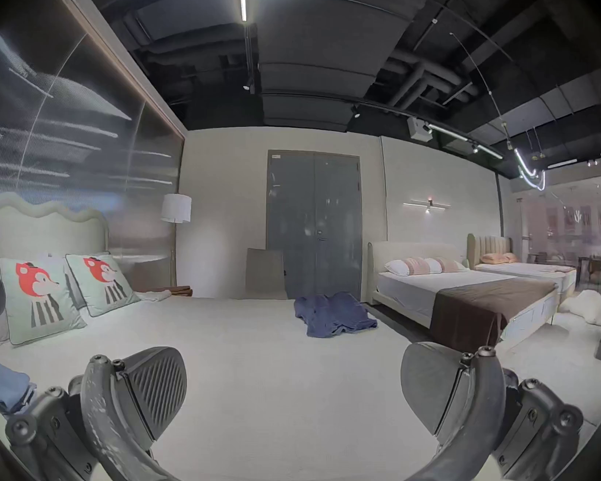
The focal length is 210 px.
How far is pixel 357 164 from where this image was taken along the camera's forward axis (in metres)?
3.153

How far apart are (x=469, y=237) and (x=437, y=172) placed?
146.3 centimetres

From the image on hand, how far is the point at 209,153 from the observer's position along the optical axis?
9.475ft

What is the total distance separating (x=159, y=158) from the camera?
2205 millimetres

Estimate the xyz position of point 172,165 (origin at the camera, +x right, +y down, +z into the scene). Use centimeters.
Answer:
(-186.1, -112.2, 255.4)

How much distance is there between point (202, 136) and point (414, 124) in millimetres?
3708

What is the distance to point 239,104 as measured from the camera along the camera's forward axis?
9.730 feet

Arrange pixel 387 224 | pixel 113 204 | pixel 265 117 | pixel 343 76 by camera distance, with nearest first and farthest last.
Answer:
pixel 113 204, pixel 343 76, pixel 265 117, pixel 387 224

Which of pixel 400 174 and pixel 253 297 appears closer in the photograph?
pixel 253 297

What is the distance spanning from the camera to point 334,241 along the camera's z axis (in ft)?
10.117

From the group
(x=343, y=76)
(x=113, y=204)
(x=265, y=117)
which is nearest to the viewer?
(x=113, y=204)

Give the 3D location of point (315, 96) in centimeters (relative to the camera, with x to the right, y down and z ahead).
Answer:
(21.2, -185.7, 228.9)

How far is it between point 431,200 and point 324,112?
2.366 meters

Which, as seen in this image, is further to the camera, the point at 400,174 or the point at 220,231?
the point at 400,174

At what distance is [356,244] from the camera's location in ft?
10.232

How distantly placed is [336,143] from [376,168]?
0.767 metres

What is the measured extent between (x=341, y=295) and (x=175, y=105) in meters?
4.099

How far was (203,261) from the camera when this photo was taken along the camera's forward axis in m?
2.790

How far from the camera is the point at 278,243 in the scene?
9.778ft

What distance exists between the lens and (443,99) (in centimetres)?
266.5

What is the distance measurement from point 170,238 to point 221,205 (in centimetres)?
87.4

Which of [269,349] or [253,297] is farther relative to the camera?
[253,297]

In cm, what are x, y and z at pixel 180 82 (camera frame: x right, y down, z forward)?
(-205.3, -280.5, 255.9)
